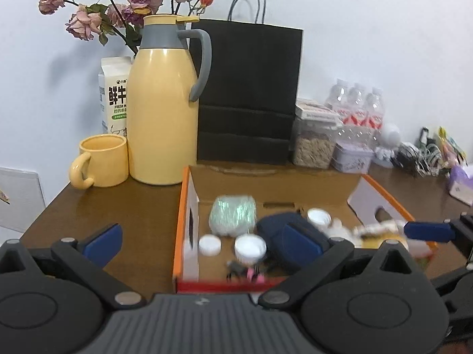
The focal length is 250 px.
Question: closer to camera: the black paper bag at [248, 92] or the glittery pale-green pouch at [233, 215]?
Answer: glittery pale-green pouch

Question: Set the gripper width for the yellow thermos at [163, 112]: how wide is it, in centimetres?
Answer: 13.0

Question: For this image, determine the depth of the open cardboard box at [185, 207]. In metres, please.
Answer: 0.293

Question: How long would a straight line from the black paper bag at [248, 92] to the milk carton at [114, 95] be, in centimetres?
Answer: 29.1

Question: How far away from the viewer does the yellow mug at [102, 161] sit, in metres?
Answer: 0.431

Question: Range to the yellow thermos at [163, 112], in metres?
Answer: 0.422

